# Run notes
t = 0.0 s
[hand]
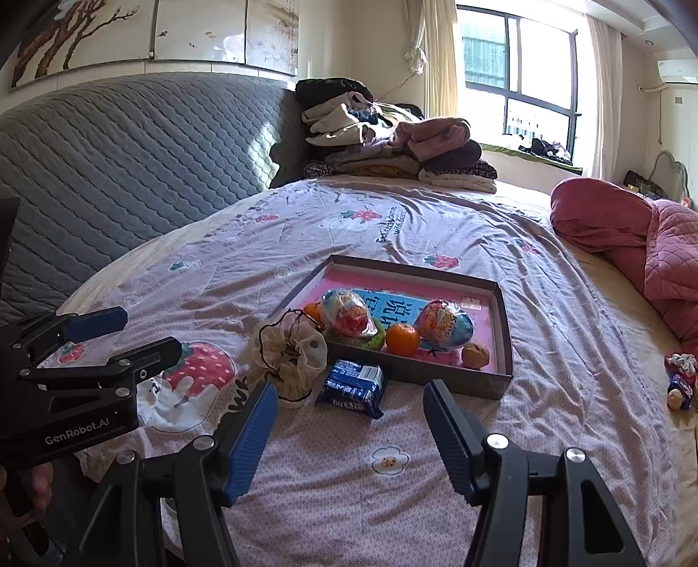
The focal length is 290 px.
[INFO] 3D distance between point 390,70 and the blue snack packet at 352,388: 2.96m
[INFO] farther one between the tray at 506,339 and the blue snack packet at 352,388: the tray
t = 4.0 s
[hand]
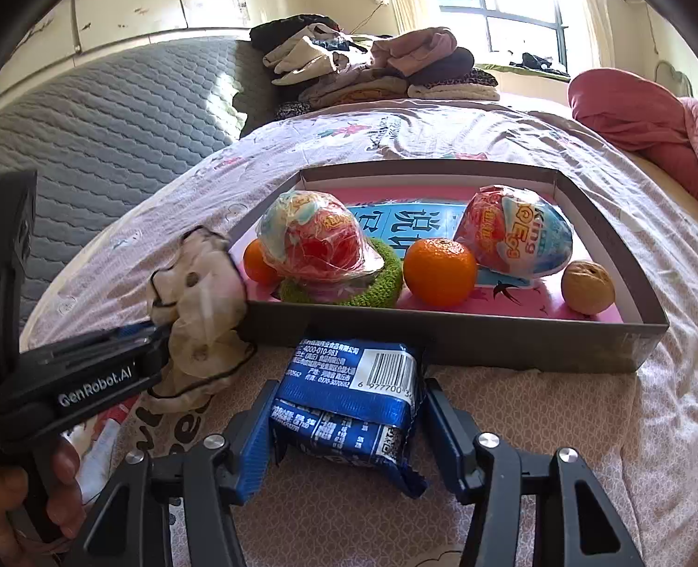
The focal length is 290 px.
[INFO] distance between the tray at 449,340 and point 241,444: 0.09m
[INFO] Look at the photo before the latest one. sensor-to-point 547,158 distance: 2.23m
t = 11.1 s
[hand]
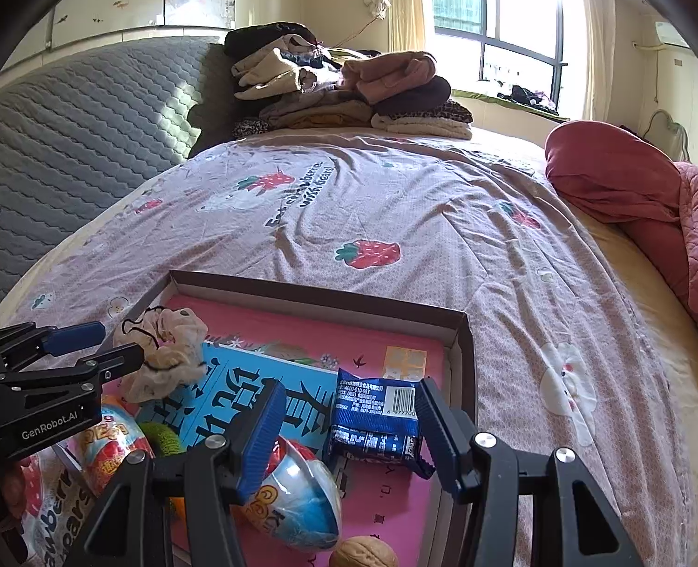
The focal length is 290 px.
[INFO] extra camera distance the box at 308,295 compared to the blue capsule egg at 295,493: 0.15m
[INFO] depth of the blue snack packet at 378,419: 0.15m
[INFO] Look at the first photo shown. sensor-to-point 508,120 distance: 2.61m
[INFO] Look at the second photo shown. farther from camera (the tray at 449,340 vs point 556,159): point 556,159
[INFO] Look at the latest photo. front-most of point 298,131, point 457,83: point 298,131
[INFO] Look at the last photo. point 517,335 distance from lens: 0.22m
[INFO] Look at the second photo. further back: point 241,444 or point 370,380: point 370,380
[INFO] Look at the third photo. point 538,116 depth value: 1.84m
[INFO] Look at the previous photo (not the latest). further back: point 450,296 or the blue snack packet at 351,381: point 450,296
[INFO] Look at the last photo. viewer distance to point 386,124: 0.95m
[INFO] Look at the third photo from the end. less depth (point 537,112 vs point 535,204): point 535,204
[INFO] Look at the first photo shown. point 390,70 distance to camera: 2.21m
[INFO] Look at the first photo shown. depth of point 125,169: 0.57m
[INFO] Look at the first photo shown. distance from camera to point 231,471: 0.06m
